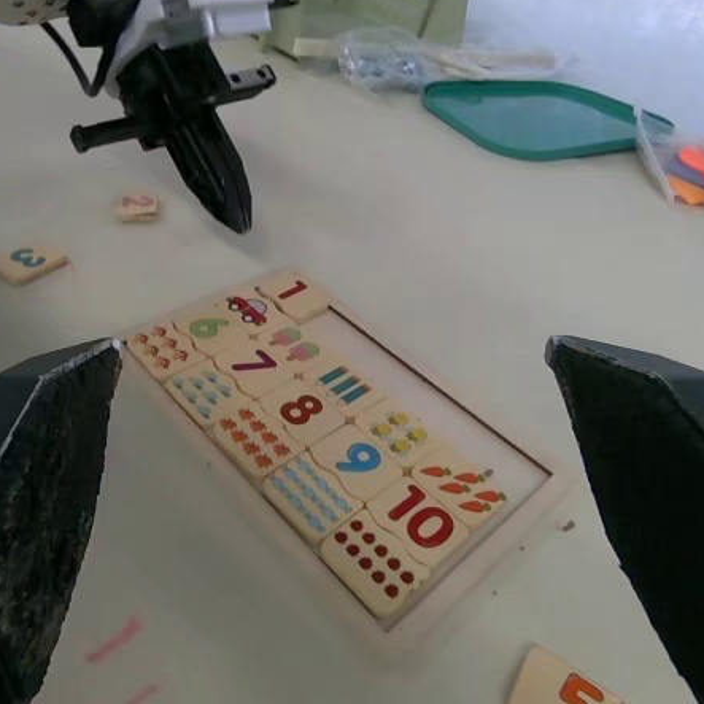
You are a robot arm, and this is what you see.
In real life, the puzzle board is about 8 inches long.
